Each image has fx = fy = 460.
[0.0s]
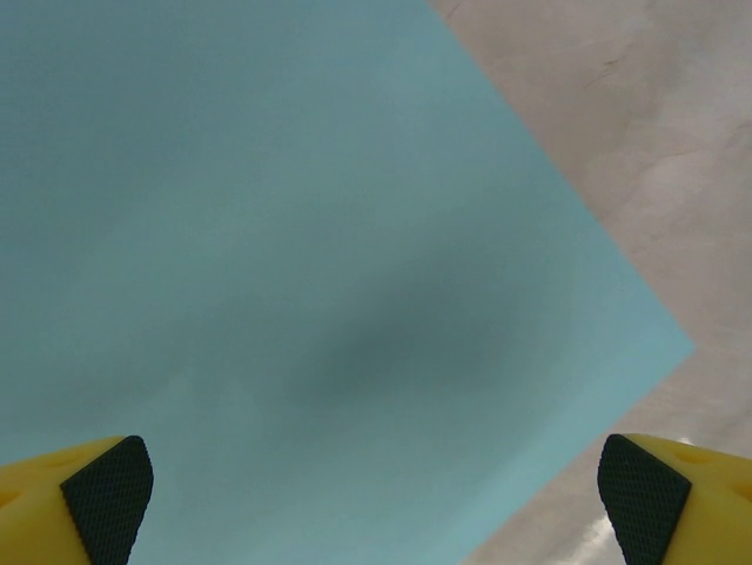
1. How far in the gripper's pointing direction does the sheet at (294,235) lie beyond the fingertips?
4.4 cm
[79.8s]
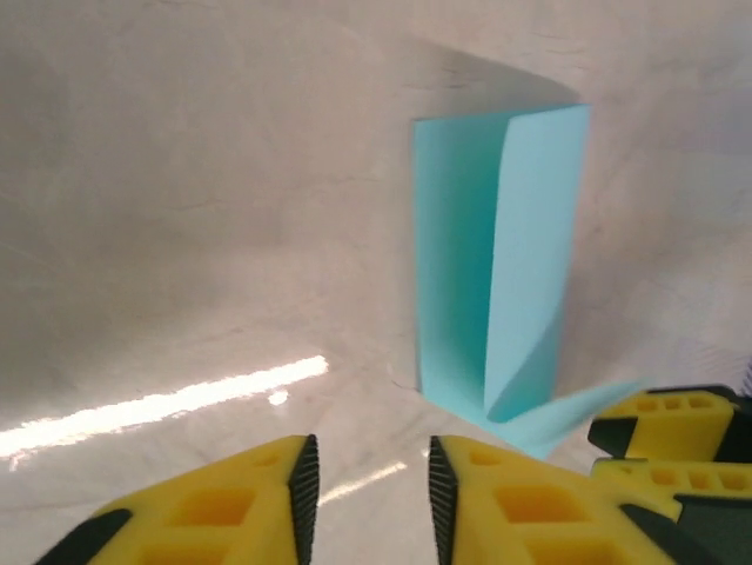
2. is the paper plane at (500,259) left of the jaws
no
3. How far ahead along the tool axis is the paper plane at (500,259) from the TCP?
10.2 cm
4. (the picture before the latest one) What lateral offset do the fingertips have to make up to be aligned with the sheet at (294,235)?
2.0 cm left
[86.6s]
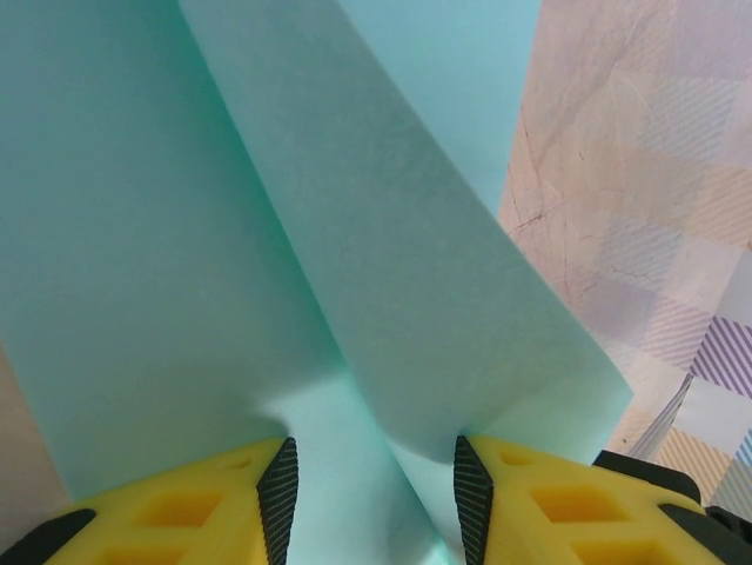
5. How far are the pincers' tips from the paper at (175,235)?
5.9 cm
